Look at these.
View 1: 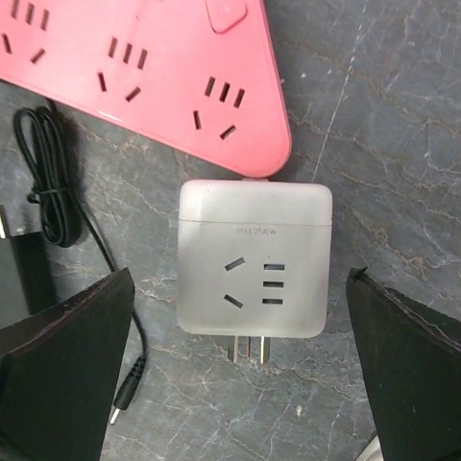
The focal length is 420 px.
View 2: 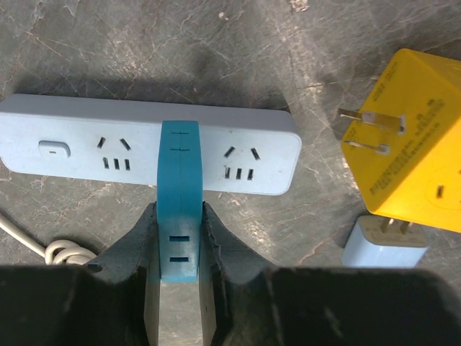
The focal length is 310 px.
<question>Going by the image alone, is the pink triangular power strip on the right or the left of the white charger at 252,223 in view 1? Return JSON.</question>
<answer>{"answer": "left"}</answer>
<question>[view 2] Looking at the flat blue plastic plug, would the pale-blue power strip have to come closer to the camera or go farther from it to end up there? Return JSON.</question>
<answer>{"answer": "closer"}</answer>
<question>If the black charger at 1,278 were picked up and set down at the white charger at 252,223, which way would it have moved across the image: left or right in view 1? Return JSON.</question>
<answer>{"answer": "right"}</answer>
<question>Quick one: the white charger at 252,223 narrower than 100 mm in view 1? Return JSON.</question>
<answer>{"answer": true}</answer>
